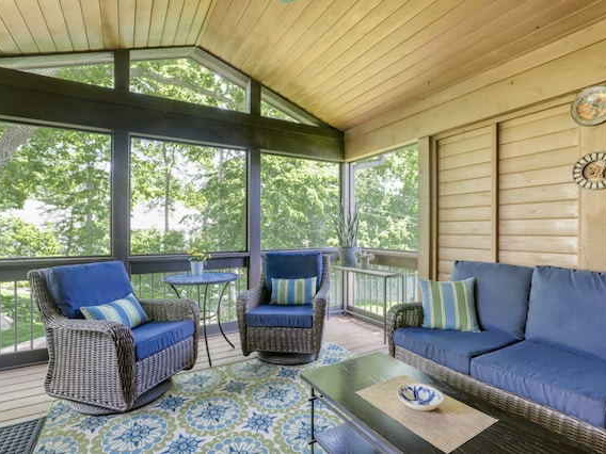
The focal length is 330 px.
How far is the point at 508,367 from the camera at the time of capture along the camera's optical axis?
1963 millimetres

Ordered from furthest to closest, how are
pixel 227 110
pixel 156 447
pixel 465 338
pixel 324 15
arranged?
pixel 227 110 > pixel 324 15 > pixel 465 338 > pixel 156 447

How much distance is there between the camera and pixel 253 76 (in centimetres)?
418

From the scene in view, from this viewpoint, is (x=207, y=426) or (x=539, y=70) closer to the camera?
(x=207, y=426)

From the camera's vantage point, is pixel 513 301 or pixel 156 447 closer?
pixel 156 447

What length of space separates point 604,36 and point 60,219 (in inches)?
188

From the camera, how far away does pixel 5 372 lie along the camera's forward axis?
297 cm

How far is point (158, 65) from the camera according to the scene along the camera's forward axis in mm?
3748

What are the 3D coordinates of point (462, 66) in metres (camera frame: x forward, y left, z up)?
(3.06, -1.49, 1.50)

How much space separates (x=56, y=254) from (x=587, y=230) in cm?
465

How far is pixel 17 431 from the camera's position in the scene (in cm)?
209

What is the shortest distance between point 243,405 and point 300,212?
289 centimetres

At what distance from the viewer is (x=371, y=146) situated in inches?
172

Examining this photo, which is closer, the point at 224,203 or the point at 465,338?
the point at 465,338

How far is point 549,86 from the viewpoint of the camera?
2567mm

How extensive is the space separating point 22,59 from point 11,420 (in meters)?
3.11

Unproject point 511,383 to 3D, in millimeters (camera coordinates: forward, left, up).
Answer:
(1902, -1210, -907)

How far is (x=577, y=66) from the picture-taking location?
7.93 feet

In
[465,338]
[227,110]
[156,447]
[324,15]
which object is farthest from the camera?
[227,110]

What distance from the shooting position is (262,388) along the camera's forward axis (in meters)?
2.63

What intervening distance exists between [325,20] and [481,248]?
2.62 meters

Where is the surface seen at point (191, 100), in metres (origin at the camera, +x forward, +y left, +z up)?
(3.87, 1.32, 1.49)

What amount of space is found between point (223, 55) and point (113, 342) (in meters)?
3.39
